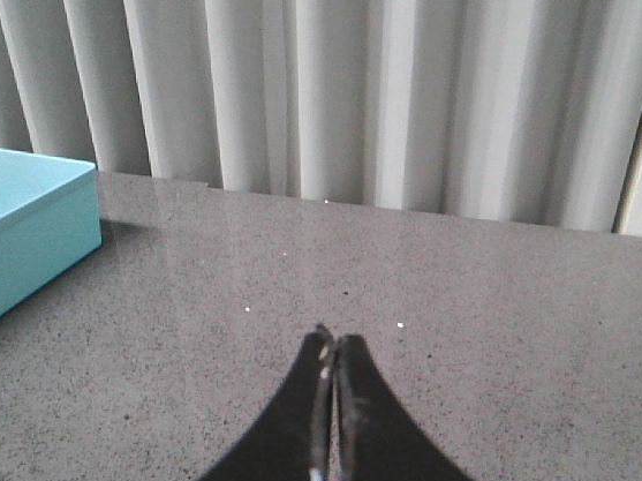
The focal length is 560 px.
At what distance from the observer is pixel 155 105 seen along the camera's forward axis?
802 mm

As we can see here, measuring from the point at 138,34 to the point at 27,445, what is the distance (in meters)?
0.528

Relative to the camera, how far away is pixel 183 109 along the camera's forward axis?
81.5 cm

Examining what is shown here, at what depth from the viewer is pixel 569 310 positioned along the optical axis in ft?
1.867

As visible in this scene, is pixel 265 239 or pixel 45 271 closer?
pixel 45 271

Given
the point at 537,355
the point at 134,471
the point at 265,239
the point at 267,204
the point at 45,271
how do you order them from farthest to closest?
1. the point at 267,204
2. the point at 265,239
3. the point at 45,271
4. the point at 537,355
5. the point at 134,471

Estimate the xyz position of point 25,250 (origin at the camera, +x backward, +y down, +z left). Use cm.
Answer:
(-58.3, 1.0, 29.7)

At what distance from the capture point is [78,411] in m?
0.471

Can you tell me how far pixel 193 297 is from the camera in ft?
1.978

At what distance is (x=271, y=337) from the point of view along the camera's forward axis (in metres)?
0.546

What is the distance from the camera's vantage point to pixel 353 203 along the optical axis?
2.677 feet

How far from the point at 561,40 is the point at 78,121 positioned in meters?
0.720

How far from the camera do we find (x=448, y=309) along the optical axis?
57.8 centimetres

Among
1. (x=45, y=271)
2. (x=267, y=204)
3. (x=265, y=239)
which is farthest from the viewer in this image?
(x=267, y=204)

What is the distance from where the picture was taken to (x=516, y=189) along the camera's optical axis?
71.7cm

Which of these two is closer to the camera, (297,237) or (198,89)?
(297,237)

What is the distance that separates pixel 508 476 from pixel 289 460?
1.290 feet

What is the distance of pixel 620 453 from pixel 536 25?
0.437 m

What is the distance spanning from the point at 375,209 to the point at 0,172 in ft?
1.545

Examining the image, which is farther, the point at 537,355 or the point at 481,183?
the point at 481,183

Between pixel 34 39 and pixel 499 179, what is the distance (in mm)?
696

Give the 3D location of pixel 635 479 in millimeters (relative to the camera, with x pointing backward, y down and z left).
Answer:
(-405, 169, -224)

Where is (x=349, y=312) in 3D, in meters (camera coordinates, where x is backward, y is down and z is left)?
(-0.578, 0.073, -0.030)
